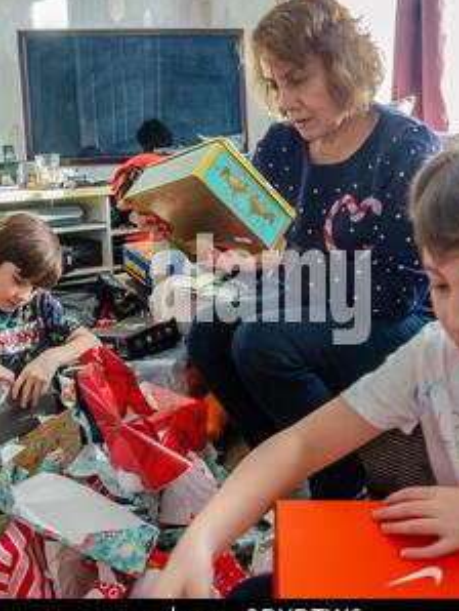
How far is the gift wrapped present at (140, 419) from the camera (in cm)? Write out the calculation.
Edge pixels: (74, 376), (204, 447)
Actual size ≈ 21.6 cm
Size in pixels = √((204 - 74)² + (447 - 376)²) = 148 px
Focal length ≈ 800 px
Depth = focal length × actual size / size in pixels = 800 × 21.6 / 148 = 116.8 cm
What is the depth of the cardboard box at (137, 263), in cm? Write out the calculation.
Edge pixels: (145, 241), (146, 289)
Actual size ≈ 14.9 cm
Size in pixels = √((146 - 145)² + (289 - 241)²) = 48 px
Depth = focal length × actual size / size in pixels = 800 × 14.9 / 48 = 248.3 cm
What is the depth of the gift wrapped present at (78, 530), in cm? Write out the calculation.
Edge pixels: (13, 485), (149, 555)
Actual size ≈ 16.3 cm
Size in pixels = √((149 - 13)² + (555 - 485)²) = 153 px
Depth = focal length × actual size / size in pixels = 800 × 16.3 / 153 = 85.2 cm
